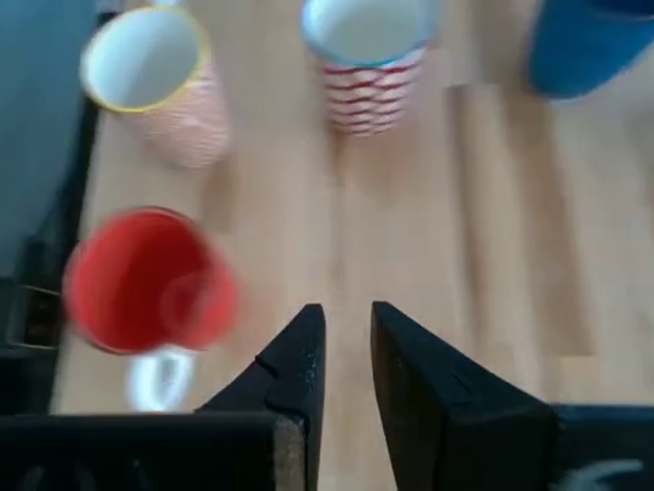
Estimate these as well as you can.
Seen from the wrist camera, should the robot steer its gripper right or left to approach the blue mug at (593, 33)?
right
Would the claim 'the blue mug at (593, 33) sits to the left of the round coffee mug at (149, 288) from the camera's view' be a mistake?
yes
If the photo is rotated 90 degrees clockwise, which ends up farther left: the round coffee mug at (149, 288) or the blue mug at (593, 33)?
the round coffee mug
